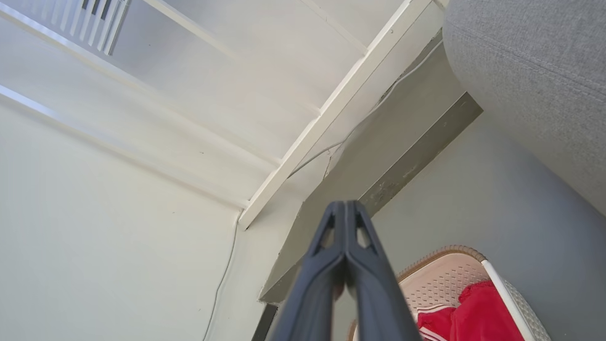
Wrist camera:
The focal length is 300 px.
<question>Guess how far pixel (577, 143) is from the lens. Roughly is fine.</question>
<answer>194 millimetres</answer>
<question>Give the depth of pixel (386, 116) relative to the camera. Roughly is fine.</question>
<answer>877 millimetres</answer>
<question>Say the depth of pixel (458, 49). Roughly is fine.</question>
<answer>342 millimetres</answer>
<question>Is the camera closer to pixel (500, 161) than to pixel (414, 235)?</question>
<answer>yes</answer>
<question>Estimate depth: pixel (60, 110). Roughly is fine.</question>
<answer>837 millimetres</answer>
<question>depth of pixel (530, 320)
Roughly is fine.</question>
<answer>308 millimetres</answer>
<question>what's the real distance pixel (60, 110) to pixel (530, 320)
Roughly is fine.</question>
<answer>1088 millimetres</answer>
